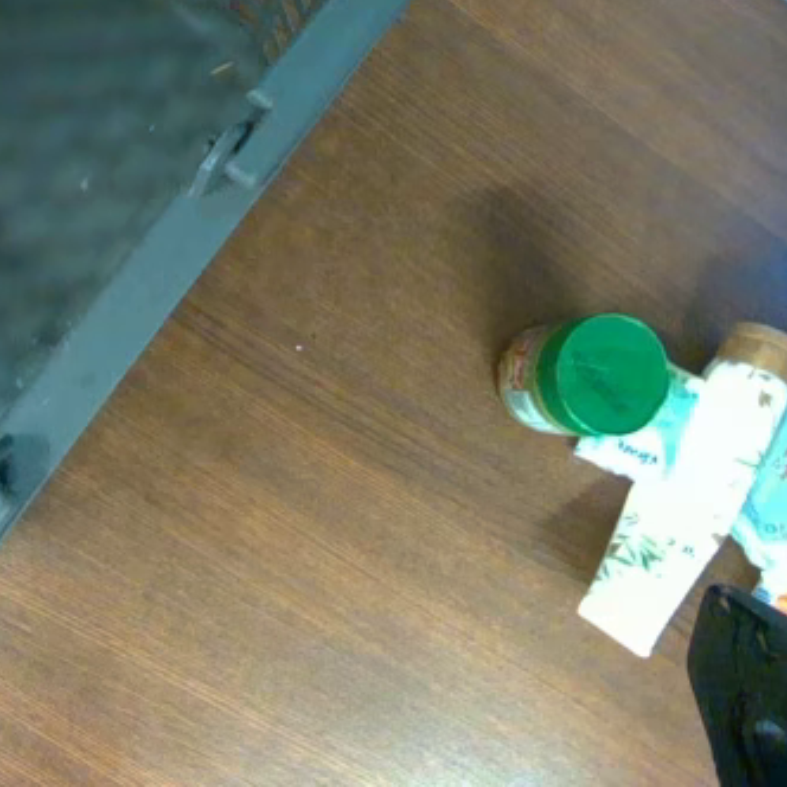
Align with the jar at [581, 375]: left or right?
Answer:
Right
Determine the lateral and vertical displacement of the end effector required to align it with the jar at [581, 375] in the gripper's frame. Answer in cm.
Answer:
Right by 13.9 centimeters, down by 11.3 centimeters
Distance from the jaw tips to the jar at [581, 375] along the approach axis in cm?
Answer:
29.0 centimeters
